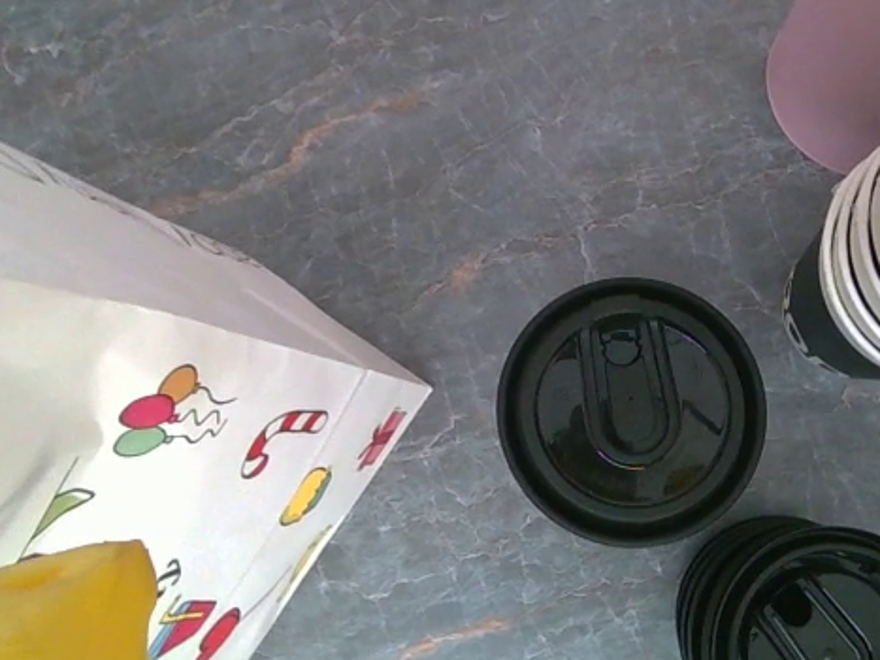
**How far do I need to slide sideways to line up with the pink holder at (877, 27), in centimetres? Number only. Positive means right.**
12.6

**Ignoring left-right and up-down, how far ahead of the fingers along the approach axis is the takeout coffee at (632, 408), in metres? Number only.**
0.126

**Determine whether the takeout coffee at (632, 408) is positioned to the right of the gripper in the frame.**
Yes.

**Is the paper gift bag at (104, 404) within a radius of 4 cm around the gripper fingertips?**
No.

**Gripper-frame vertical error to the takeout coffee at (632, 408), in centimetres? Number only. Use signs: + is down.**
5.9

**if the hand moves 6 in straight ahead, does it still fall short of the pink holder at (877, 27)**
Yes.

